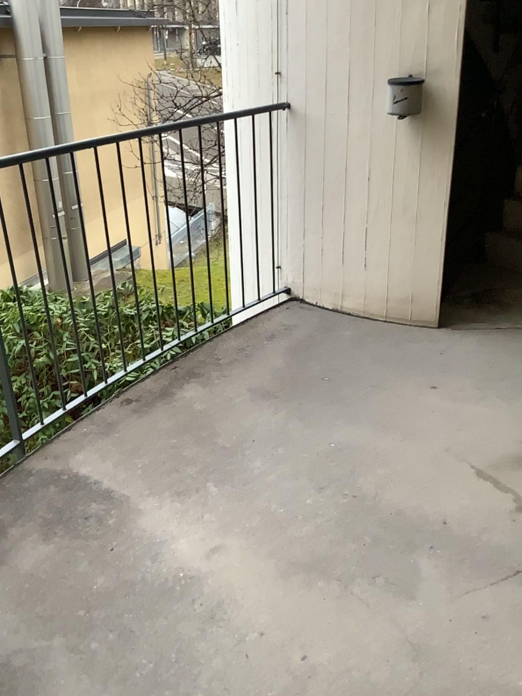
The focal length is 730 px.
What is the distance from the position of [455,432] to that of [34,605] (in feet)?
5.19

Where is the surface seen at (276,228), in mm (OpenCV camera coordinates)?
(85, -670, 4109)

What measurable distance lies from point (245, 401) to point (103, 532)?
3.06ft

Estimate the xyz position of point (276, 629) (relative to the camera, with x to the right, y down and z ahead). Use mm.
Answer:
(37, 698, 1826)

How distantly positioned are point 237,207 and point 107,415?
1.78 metres

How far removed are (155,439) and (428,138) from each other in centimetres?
183

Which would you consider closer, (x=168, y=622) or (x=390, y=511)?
(x=168, y=622)

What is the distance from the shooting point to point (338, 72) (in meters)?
3.42

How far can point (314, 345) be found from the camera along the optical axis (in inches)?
136

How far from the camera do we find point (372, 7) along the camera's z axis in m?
3.23

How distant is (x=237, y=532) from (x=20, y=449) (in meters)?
0.88

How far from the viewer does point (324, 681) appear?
1679mm

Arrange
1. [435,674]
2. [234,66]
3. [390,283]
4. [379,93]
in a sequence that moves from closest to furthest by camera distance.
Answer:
1. [435,674]
2. [379,93]
3. [390,283]
4. [234,66]

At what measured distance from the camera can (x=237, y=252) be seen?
4.23 meters

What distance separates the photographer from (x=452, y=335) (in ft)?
11.7

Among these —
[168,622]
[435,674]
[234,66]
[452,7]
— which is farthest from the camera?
[234,66]

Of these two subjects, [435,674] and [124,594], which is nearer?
[435,674]

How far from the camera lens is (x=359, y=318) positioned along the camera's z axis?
12.4 ft

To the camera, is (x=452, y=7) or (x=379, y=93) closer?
(x=452, y=7)

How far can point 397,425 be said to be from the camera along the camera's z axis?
2.77 m

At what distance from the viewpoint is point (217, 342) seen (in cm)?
353

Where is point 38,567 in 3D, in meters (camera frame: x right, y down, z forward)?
(-0.62, 0.61, 2.04)

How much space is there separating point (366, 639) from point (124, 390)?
1.57 meters
